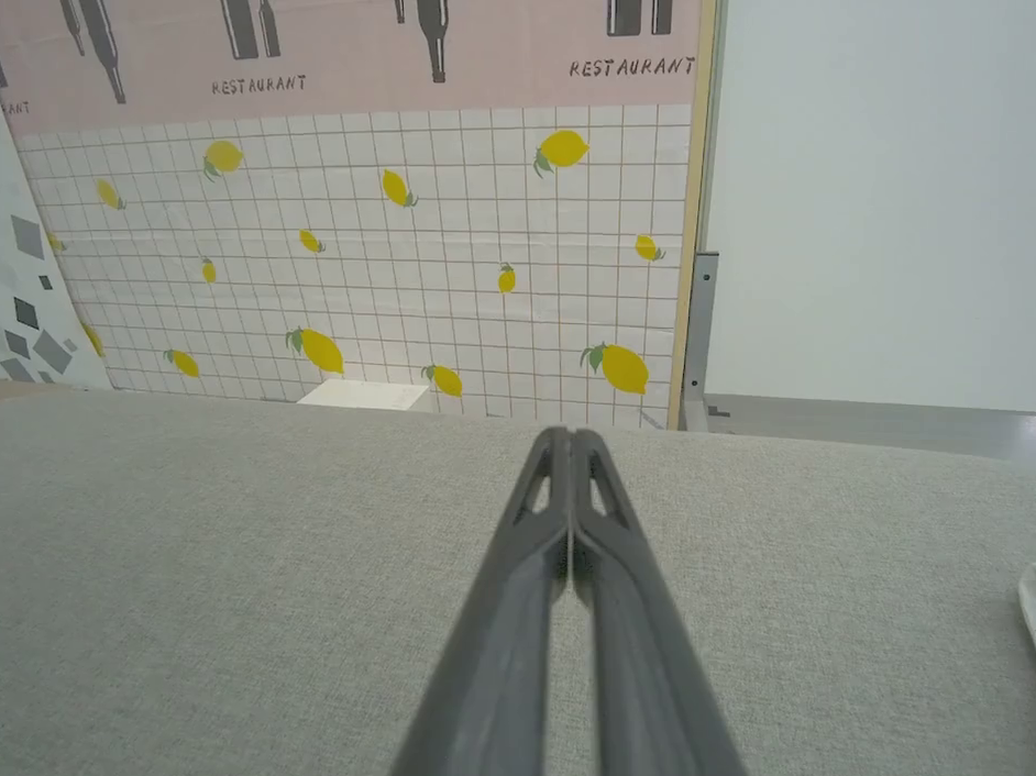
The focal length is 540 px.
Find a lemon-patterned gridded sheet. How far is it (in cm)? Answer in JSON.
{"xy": [440, 248], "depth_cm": 92.6}
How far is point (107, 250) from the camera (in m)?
1.06
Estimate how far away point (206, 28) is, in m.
0.84
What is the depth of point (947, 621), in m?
0.27
